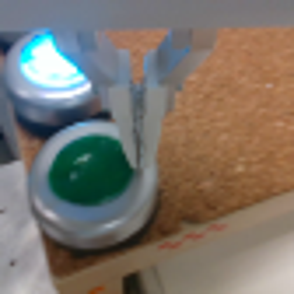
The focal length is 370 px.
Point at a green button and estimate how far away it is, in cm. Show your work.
Pixel: (96, 169)
Endpoints: (50, 171), (131, 171)
Span in the image = 131 − 50 = 81 px
True span ≈ 3.9 cm
Distance from the camera = focal length × true span / span in the image = 370 × 3.9 / 81 = 17.8 cm
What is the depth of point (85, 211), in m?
0.173
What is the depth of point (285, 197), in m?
0.228
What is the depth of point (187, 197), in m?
0.216
